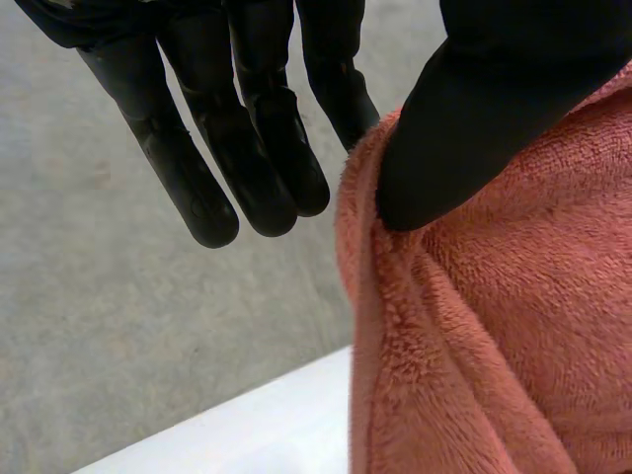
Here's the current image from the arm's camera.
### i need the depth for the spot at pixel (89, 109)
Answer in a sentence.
The estimated depth of the spot at pixel (89, 109) from the camera is 56.8cm.

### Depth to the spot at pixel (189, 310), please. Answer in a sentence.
The spot at pixel (189, 310) is at a depth of 62.2cm.

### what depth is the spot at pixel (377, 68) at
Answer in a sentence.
The distance from the camera to the spot at pixel (377, 68) is 71.3cm.

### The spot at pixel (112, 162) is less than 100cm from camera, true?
Yes

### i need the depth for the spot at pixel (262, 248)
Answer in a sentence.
From where the picture was taken, the spot at pixel (262, 248) is about 65.6cm away.

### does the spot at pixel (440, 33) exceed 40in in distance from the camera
No

